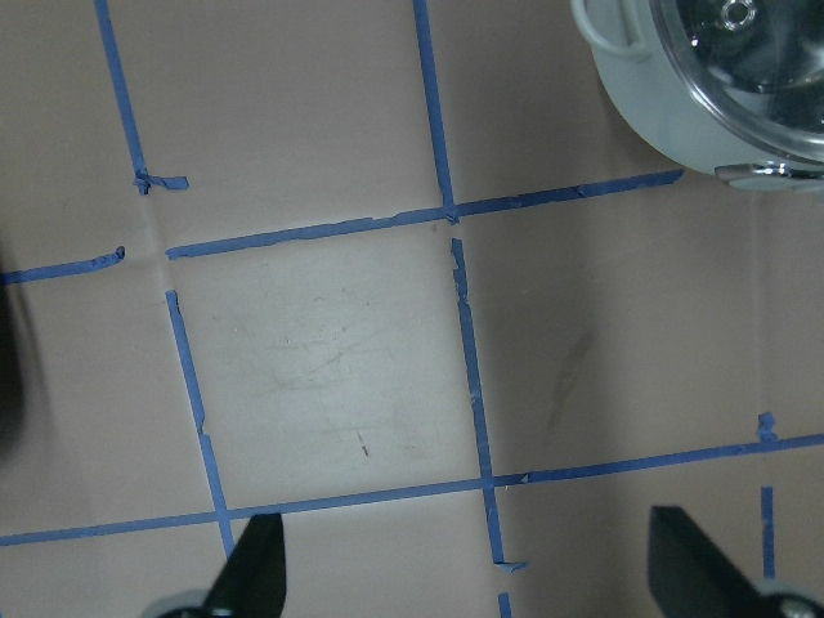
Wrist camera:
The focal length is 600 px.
To touch the pot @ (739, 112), the robot must shift its gripper 7 inches right, 6 inches up and 7 inches forward.
